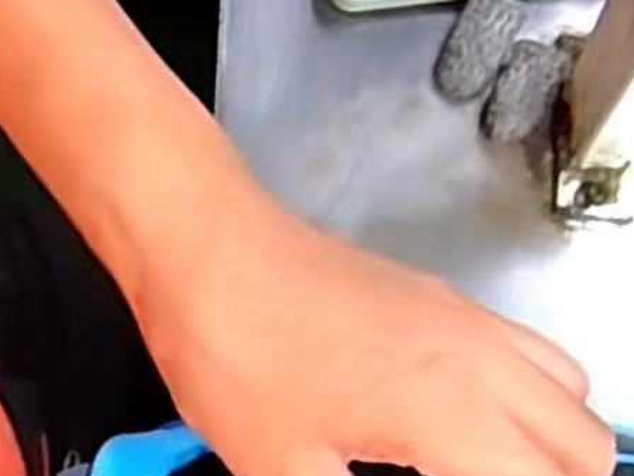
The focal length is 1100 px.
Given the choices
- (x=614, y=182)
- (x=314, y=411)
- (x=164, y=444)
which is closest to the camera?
(x=314, y=411)

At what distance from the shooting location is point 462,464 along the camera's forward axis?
0.253m

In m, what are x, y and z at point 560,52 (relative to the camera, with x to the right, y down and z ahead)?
(0.098, -0.075, 0.447)

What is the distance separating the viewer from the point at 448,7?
47.5cm

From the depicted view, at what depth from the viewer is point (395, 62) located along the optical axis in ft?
1.530

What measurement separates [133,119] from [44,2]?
0.039 metres

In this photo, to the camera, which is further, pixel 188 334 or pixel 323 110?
pixel 323 110

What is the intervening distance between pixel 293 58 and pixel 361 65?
0.029 meters

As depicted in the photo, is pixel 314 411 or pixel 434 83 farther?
pixel 434 83

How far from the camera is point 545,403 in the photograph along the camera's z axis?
27.1cm

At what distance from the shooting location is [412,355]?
254mm

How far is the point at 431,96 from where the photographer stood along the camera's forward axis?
45.9 cm

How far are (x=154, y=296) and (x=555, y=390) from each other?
0.100 meters

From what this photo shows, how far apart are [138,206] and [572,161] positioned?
23.8 cm

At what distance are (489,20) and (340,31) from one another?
0.222ft

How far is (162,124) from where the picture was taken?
26.7 centimetres

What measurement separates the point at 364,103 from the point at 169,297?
0.726ft

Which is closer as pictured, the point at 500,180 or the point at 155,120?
the point at 155,120

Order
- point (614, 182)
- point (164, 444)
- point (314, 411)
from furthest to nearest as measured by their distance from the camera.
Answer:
point (614, 182) → point (164, 444) → point (314, 411)

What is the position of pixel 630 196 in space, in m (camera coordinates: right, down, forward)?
(0.124, -0.017, 0.443)

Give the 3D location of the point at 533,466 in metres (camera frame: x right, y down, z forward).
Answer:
(0.049, 0.052, 0.260)

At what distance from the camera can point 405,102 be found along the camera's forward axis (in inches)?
18.01

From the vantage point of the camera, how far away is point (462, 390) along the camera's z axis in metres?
0.254
